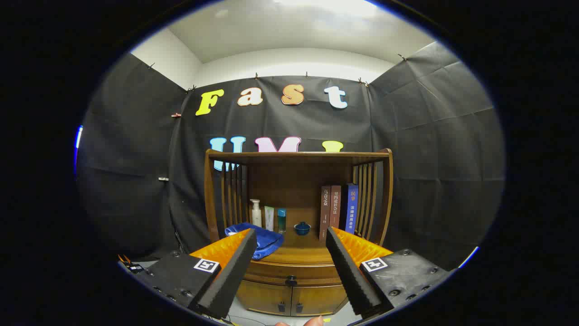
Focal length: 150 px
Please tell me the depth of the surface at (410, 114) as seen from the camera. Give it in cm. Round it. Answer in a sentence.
The camera depth at the surface at (410, 114) is 71 cm.
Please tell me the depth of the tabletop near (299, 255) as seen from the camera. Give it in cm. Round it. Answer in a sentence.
The camera depth at the tabletop near (299, 255) is 43 cm.
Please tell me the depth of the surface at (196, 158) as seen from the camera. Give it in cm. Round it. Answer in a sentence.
The camera depth at the surface at (196, 158) is 108 cm.
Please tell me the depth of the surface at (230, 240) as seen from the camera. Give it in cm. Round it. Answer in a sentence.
The camera depth at the surface at (230, 240) is 11 cm.
